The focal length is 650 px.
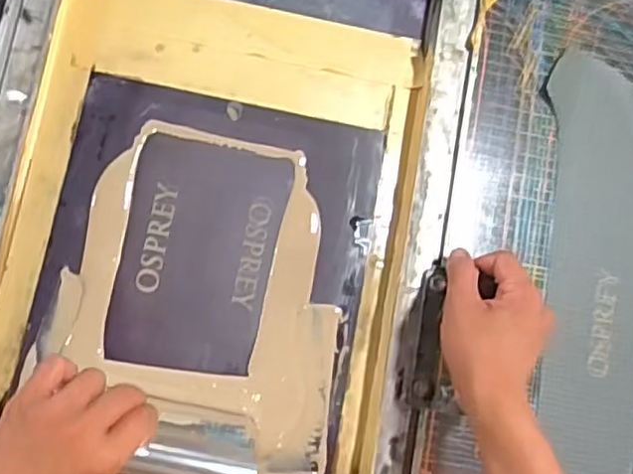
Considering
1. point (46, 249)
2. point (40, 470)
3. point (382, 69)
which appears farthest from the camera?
point (382, 69)

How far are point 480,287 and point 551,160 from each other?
0.17 m

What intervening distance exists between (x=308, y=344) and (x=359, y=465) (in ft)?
0.35

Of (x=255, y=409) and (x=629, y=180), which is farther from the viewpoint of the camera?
(x=629, y=180)

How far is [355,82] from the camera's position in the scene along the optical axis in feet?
1.94

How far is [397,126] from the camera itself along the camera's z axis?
0.59 meters

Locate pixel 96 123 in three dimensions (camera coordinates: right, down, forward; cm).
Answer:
(-18.8, -9.6, 53.9)

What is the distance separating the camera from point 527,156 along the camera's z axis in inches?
24.25

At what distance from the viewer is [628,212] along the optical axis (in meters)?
0.62

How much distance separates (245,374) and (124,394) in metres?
0.12

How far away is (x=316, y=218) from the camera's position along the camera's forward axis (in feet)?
1.86

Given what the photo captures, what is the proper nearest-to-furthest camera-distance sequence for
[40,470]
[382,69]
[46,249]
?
1. [40,470]
2. [46,249]
3. [382,69]

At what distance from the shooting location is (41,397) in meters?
0.39

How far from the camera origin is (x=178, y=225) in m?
0.54

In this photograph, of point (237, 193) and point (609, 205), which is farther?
point (609, 205)

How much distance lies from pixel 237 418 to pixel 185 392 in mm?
48

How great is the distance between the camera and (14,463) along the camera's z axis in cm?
36.6

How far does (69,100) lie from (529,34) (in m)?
0.42

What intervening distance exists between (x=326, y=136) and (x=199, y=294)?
0.585ft

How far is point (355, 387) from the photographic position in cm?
54.9

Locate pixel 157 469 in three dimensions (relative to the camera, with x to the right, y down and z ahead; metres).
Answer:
(-0.104, 0.151, 0.406)

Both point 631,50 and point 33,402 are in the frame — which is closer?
point 33,402

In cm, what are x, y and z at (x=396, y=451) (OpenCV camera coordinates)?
(6.2, 17.1, 52.1)
